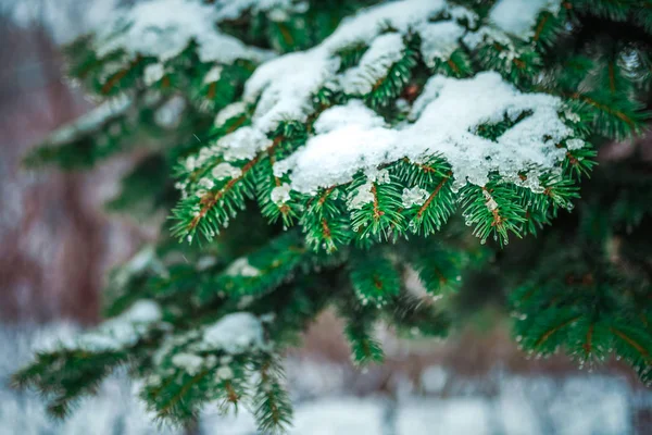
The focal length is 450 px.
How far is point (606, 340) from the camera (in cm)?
32.0
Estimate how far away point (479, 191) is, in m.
0.288
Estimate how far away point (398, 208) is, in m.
0.290
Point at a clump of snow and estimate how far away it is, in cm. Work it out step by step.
Pixel: (442, 137)
Opposite edges: (281, 161), (562, 122)
Size in pixels = √((562 − 281)² + (161 − 122)²) = 284 px
Real size ≈ 20.0 cm
Depth = focal length × real size ÷ size in pixels = 450 × 20.0 ÷ 284 = 31.7 cm
